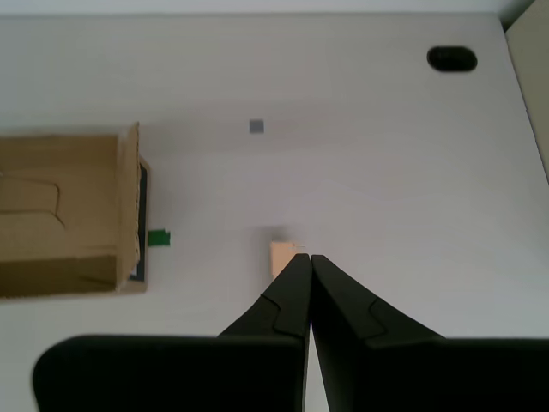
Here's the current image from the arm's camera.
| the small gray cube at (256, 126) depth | 56.4 centimetres. |
